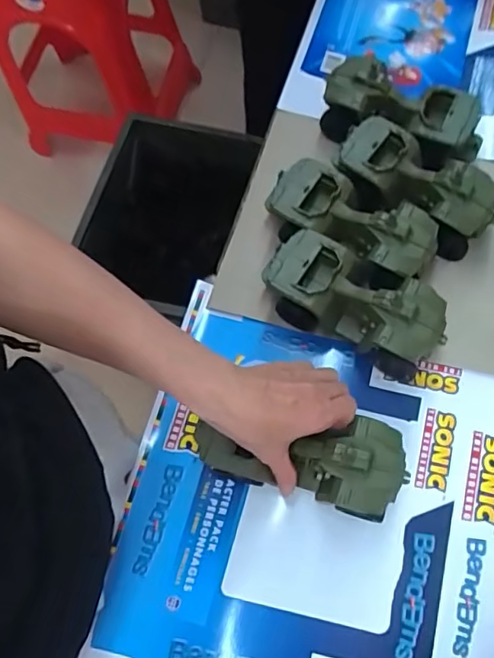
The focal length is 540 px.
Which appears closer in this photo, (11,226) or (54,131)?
(11,226)

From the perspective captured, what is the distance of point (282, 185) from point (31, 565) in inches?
15.85

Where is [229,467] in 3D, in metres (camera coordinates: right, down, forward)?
(-0.012, 0.119, 0.469)

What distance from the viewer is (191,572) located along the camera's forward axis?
1.626ft

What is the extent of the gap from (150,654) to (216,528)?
0.113 meters

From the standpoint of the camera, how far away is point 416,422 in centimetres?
52.2

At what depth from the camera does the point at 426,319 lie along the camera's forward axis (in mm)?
492

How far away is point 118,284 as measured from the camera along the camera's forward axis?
40.7 centimetres

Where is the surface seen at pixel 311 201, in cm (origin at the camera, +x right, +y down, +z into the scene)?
(7.3, -13.5, 58.3)

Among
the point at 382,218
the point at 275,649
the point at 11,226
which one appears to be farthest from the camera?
the point at 382,218

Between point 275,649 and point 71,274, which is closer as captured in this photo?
point 71,274

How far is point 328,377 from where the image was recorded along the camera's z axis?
463mm

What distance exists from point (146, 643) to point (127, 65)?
4.003 feet

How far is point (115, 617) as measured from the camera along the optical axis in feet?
1.601

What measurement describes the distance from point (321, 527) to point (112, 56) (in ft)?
3.754

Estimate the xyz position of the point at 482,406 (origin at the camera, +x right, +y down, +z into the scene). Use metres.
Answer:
(0.240, 0.080, 0.517)

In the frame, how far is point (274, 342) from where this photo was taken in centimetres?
58.0

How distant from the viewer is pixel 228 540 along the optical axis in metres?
0.502

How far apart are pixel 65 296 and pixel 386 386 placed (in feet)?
1.046

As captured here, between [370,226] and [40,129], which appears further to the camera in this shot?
[40,129]

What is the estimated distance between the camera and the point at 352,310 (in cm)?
53.7

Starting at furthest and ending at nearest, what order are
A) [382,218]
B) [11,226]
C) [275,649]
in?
[382,218] > [275,649] > [11,226]

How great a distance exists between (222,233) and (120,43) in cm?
50.3
